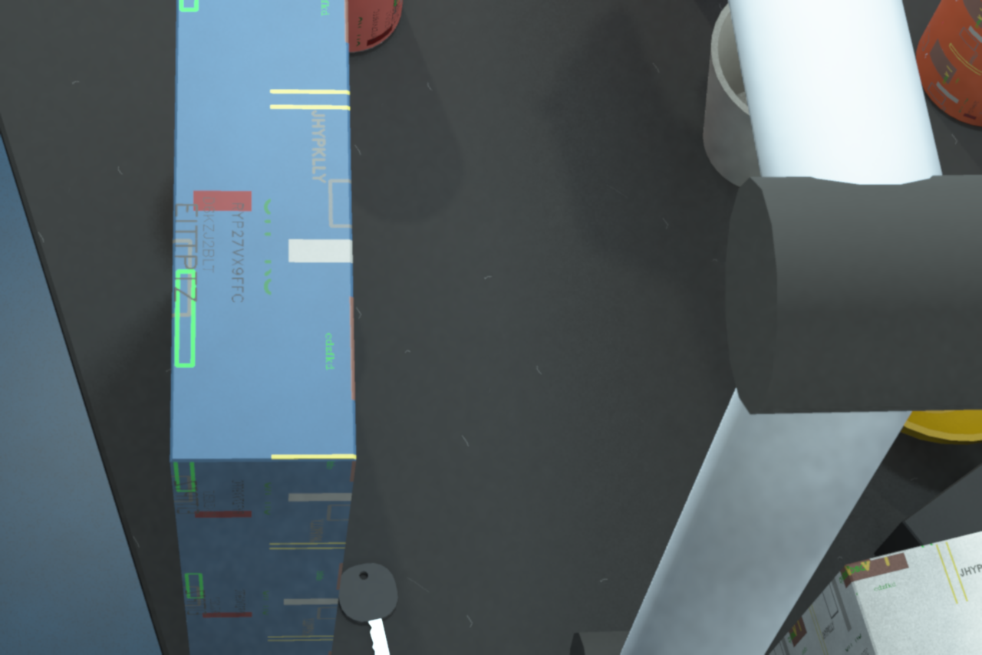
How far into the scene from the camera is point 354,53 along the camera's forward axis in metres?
1.101

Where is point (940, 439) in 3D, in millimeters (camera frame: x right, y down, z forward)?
(200, 50, 1011)

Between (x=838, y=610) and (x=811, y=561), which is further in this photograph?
(x=838, y=610)

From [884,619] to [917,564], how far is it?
26 millimetres

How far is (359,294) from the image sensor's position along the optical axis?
1.054 m

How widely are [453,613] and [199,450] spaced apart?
1.099 ft

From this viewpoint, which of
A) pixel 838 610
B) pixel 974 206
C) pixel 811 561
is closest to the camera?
pixel 974 206

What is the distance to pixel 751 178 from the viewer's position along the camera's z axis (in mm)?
513

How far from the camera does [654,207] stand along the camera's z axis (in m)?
1.085

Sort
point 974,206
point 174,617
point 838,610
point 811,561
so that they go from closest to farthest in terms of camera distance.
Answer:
point 974,206 < point 811,561 < point 838,610 < point 174,617

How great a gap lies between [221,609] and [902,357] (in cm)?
40.4

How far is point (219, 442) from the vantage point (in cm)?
68.7

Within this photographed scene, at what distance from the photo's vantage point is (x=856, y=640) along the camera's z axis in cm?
86.6

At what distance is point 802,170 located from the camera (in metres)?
0.518

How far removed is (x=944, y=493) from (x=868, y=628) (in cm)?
15.5

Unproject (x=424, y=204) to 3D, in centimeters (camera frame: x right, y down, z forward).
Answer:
(-3.1, -5.8, 107.4)

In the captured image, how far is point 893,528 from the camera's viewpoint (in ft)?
3.397

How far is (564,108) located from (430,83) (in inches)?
2.58

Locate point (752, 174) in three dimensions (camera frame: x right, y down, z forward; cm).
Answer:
(12.3, -7.2, 107.3)

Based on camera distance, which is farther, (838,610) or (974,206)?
(838,610)

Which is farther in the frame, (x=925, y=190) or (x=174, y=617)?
(x=174, y=617)

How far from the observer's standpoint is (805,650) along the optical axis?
93.3cm

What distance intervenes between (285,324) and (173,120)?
0.396 metres
